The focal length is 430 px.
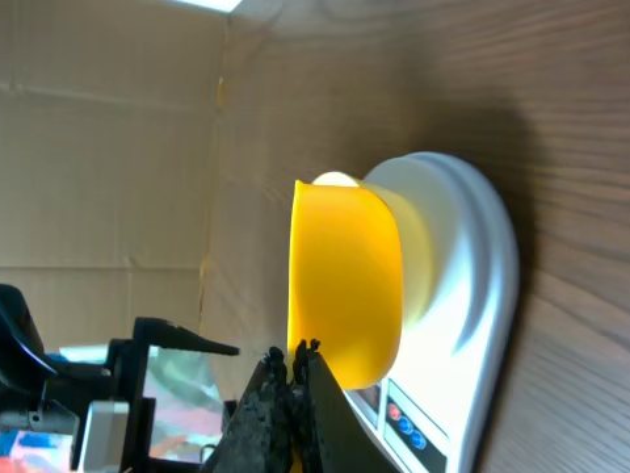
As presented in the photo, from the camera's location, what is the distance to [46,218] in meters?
0.88

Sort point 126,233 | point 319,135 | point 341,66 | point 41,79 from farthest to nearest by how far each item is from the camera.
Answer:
1. point 126,233
2. point 41,79
3. point 319,135
4. point 341,66

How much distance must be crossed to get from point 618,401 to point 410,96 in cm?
24.0

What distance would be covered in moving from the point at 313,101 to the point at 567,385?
1.285ft

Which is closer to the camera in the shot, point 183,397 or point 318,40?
point 318,40

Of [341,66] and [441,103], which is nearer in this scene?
[441,103]

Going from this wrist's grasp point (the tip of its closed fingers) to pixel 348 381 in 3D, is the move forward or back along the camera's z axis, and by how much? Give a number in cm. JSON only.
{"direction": "forward", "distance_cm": 2.5}

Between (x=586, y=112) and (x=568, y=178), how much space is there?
3.2cm

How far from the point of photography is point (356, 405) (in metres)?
0.37

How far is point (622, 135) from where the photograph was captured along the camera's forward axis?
8.02 inches

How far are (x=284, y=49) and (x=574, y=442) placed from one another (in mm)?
559

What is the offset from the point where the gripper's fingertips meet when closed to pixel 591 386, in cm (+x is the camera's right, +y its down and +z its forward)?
(13.9, 3.7, 11.8)

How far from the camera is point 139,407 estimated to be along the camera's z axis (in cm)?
33.9

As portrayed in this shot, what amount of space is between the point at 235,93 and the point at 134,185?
32.2cm

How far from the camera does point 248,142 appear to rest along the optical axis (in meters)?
0.74

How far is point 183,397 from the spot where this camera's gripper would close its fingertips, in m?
1.17

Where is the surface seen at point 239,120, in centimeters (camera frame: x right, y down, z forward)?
(-14.6, -22.2, 80.5)

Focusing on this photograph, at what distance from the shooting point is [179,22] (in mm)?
904

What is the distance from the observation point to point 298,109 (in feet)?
1.79

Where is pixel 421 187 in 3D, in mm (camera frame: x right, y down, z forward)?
(64, -30, 266)

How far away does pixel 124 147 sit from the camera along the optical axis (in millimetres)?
916

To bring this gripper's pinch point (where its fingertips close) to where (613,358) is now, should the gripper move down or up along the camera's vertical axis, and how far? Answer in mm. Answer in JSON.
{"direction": "down", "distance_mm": 21}

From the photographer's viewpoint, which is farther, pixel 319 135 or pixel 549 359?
pixel 319 135

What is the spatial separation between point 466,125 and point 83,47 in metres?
0.86

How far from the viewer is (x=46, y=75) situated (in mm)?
819

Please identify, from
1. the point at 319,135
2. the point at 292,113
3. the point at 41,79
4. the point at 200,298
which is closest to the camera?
the point at 319,135

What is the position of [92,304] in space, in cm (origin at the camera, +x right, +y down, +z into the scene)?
(-53.2, 16.2, 97.4)
